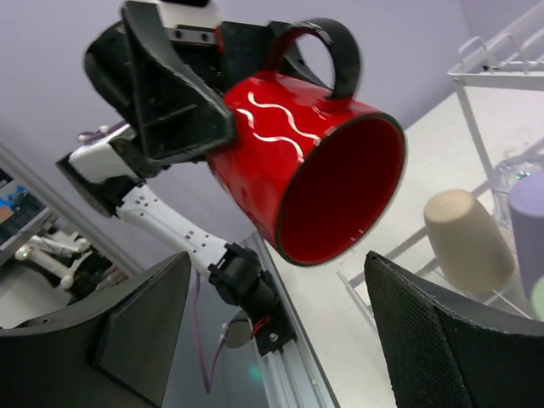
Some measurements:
Prompt: in this photo, which way does the lavender cup near <528, 212> have to slide to end up at the red cup near <297, 162>: right or left?
Response: left

Prompt: Relative to the red cup near <297, 162>, where is the tan cup near <467, 239> along the camera's left/right, up/down and forward/back axes? I need it in cm. Use signs: + is right and down and forward.
Response: (+18.7, +5.0, +20.6)

Prompt: depth check: moving the lavender cup near <528, 212> to the red cup near <297, 162>, does it go closer to the camera or farther from it?
Response: closer

